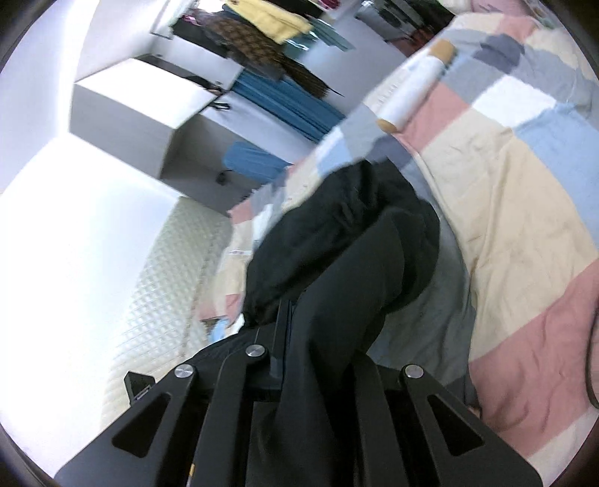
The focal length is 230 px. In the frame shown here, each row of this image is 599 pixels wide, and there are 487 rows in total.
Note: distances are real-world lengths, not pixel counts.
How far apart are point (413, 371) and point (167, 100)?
1.97 meters

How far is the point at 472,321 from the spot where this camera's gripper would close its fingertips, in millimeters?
234

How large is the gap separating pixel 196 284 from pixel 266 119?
1.75 meters

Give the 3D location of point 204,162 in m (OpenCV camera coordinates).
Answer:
(-0.793, -0.768, 1.810)

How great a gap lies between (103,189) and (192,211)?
2.420 ft

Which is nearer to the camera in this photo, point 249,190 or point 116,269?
point 116,269

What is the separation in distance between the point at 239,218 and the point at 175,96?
1211mm

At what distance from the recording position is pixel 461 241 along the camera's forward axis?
27.2cm

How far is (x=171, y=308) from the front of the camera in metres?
1.11

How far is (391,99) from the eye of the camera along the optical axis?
50.0 centimetres

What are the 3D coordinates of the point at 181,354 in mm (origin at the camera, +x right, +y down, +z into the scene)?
(-593, 544, 1011)

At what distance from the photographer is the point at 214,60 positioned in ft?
5.44

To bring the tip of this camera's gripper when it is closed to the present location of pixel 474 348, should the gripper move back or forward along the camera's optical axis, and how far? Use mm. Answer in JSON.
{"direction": "forward", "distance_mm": 58}

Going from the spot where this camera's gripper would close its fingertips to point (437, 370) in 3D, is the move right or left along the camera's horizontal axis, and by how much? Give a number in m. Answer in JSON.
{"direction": "right", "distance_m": 0.174}

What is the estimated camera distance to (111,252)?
1078 millimetres

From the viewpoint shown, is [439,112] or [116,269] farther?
[116,269]

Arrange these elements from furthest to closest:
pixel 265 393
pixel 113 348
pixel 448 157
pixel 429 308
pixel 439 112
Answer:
pixel 113 348 → pixel 439 112 → pixel 448 157 → pixel 429 308 → pixel 265 393

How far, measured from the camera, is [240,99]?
196.2 cm

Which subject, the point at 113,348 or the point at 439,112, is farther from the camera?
the point at 113,348

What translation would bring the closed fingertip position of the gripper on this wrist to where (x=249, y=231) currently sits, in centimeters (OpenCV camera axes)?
(-25.9, -13.9, 114.4)

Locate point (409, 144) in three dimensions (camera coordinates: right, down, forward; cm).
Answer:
(27.1, -25.2, 46.3)

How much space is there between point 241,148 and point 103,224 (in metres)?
1.10

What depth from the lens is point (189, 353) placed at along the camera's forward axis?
1.04 metres

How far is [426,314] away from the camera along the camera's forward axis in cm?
27.4

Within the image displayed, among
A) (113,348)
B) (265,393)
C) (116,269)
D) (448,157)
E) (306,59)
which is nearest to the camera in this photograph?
(265,393)

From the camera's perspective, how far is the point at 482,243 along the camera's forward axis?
0.793 ft

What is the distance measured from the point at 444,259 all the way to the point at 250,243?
1.04 m
